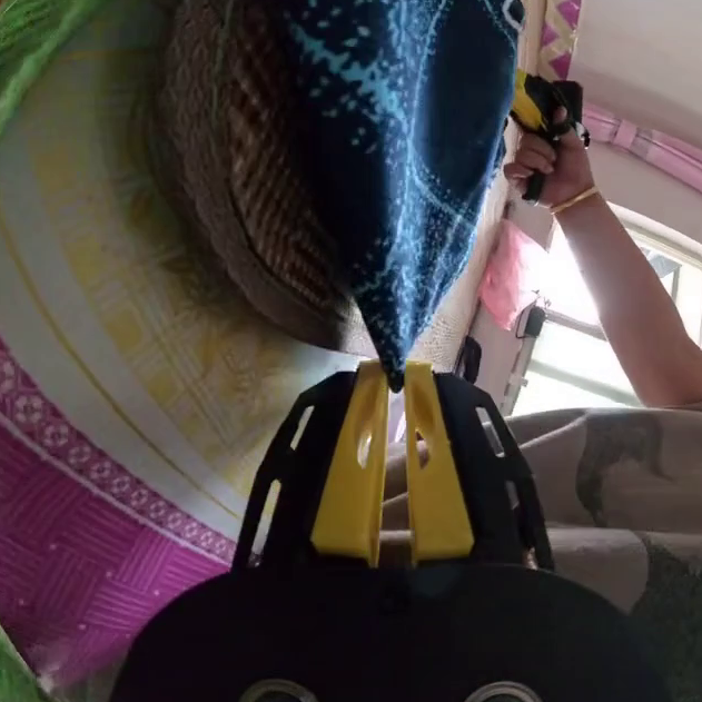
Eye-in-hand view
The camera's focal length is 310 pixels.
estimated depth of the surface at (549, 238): 1.36 meters.
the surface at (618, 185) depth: 1.20 meters.
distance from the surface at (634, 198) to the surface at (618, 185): 0.12 meters.
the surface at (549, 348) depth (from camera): 1.46 meters.
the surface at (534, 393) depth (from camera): 1.49 meters.
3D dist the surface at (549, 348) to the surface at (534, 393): 0.26 meters.
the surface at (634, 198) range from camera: 1.16 meters.
